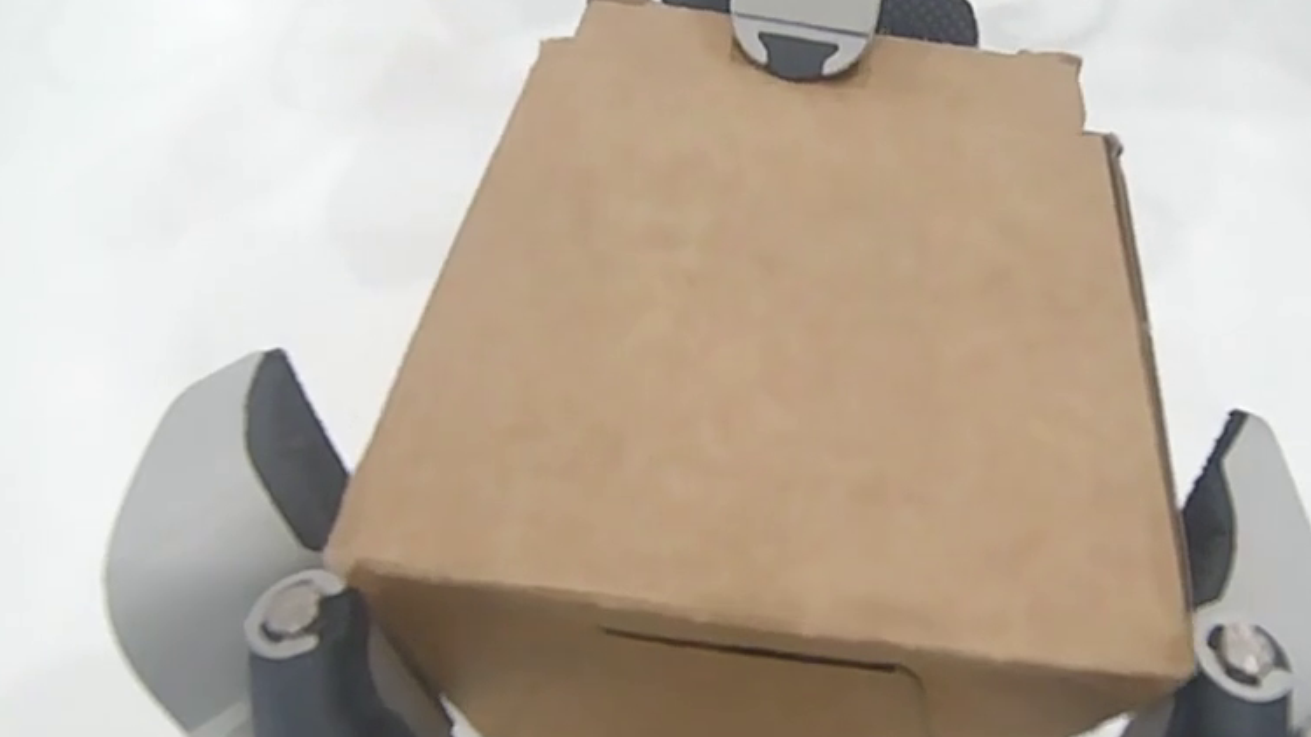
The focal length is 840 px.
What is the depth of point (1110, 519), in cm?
8.4
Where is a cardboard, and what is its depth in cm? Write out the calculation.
Position in the image: (771, 435)
Opposite edges: (413, 339), (1165, 456)
Span in the image = √((1165 - 413)² + (456 - 339)²) = 761 px
Actual span ≈ 8.2 cm
Distance = focal length · actual span / span in the image = 840 · 8.2 / 761 = 9.1 cm
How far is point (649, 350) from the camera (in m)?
0.091
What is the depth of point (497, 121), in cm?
21.6
